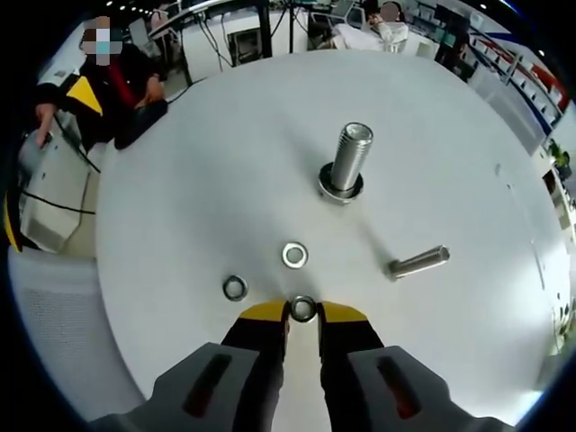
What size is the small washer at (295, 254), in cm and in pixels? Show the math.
True span ≈ 1.9 cm
Edge pixels: (295, 242), (295, 268)
Span in the image = 268 - 242 = 26 px
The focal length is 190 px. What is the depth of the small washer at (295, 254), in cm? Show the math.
Depth = focal length · true span / span in the image = 190 · 1.9 / 26 = 13.9 cm
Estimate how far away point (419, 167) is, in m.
0.171
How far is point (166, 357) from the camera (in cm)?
10.0
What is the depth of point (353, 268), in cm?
13.2
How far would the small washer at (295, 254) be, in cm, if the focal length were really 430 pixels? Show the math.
Depth = focal length · true span / span in the image = 430 · 1.9 / 26 = 31.4 cm
